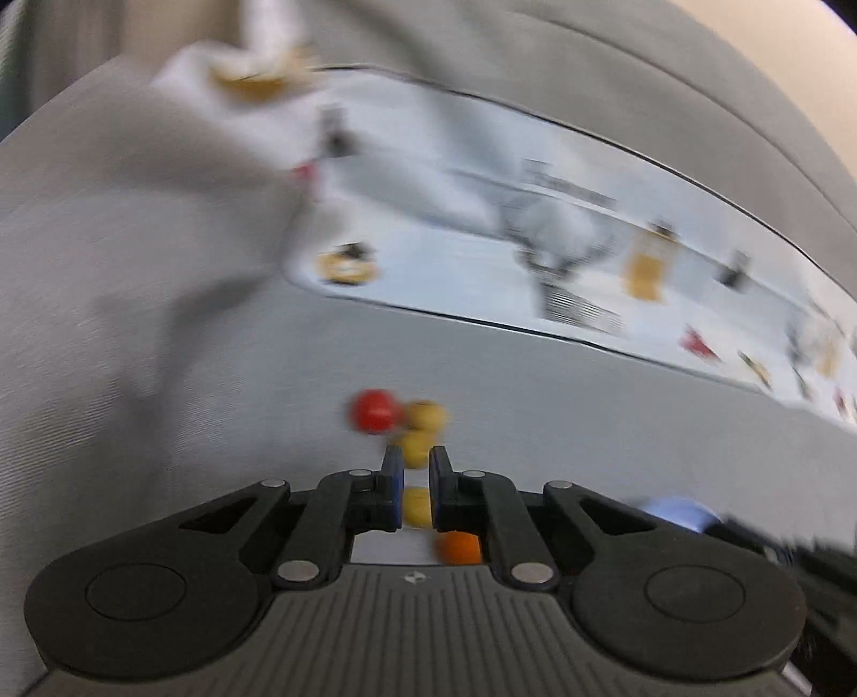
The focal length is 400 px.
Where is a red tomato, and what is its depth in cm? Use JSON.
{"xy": [376, 410], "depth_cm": 26.7}
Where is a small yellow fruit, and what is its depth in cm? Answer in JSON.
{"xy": [423, 415], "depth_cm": 27.7}
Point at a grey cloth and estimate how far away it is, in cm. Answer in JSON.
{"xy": [167, 373], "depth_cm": 18.6}
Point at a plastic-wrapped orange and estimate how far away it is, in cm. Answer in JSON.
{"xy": [456, 548], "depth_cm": 21.2}
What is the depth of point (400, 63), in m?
0.339
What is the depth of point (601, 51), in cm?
32.5
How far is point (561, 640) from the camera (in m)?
0.043
